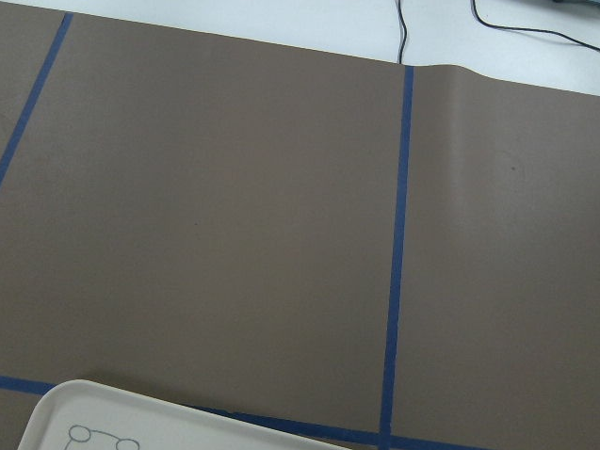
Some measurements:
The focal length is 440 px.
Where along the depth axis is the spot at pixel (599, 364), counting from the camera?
about 40.6cm
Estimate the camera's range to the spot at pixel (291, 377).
about 38.6cm
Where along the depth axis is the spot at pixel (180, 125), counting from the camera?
about 46.8cm
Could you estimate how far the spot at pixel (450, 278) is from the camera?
about 42.6cm
